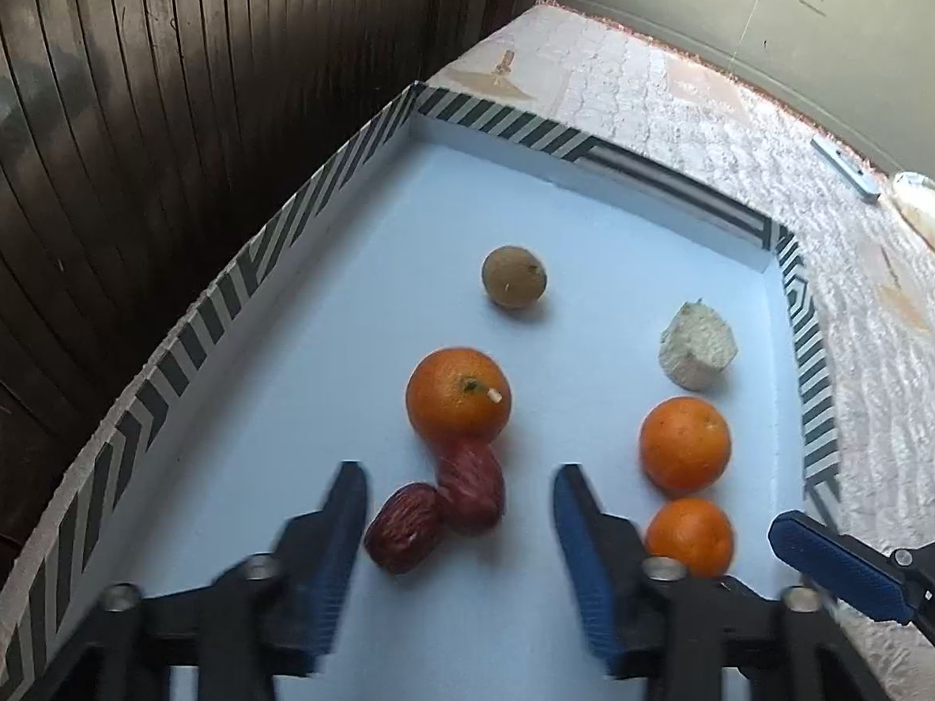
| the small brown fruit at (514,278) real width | 2.3 cm |
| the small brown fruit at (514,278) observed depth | 18.0 cm |
